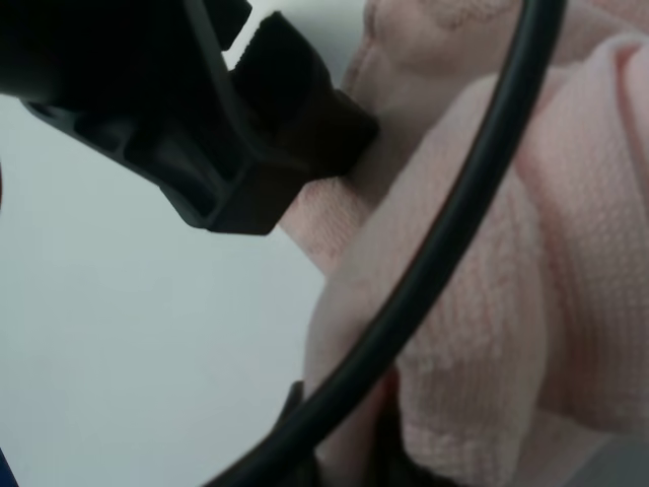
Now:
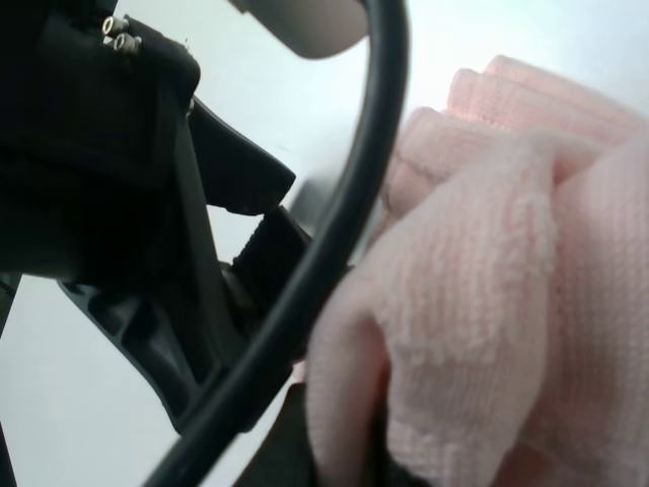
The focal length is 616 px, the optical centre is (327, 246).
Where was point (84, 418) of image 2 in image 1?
[23, 288]
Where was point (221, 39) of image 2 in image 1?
out of view
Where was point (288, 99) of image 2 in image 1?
out of view
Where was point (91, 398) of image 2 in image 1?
[29, 267]
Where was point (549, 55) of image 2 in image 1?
out of view
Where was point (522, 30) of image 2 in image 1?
out of view
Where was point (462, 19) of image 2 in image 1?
out of view
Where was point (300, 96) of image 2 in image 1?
out of view
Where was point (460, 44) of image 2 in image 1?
out of view
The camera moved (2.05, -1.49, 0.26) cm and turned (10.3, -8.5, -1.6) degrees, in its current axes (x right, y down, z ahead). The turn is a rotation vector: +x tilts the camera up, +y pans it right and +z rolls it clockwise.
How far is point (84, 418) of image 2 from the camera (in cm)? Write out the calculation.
Same point in image 1: (23, 288)
Lens distortion: small
With the camera's turn undone = (23, 288) rotated by (-10.3, 8.5, 1.6) degrees = (121, 389)
Shift in x = 121 - 84 = 37 px
Pixels from centre = 121 - 327 = -206 px
Depth = (focal length · move right - pixels from centre · move ahead) / shift = (616 · 2.05 - (-206) · 0.26) / 37 = (1262.8 - (-53.56)) / 37 = 1316.36 / 37 = 35.6 cm
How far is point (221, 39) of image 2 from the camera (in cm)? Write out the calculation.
Same point in image 1: out of view, so can't triangulate
Depth by eye ≈ 28.1 cm
